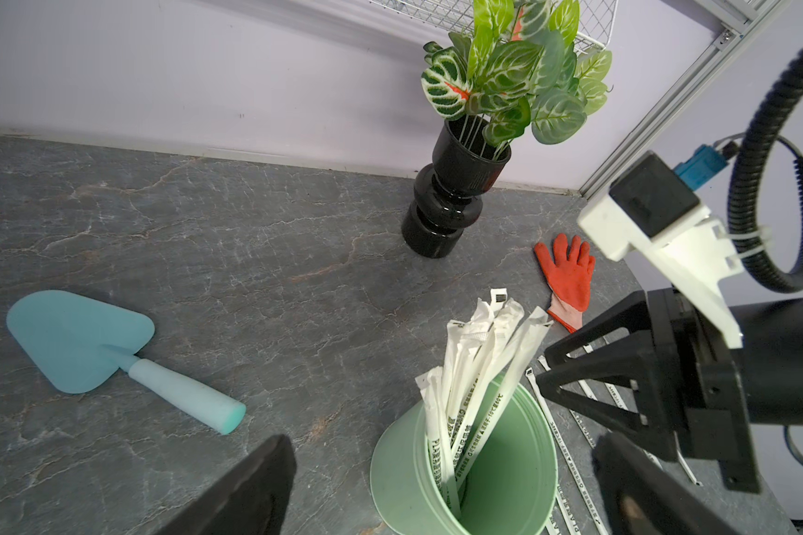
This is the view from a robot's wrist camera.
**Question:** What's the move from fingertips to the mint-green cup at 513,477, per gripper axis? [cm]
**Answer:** right 6.0 / down 16.1 / forward 9.3

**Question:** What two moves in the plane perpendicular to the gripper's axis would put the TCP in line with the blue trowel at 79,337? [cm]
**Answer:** left 31.7 / down 8.3

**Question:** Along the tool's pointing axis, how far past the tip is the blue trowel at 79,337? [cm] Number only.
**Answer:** 16.1

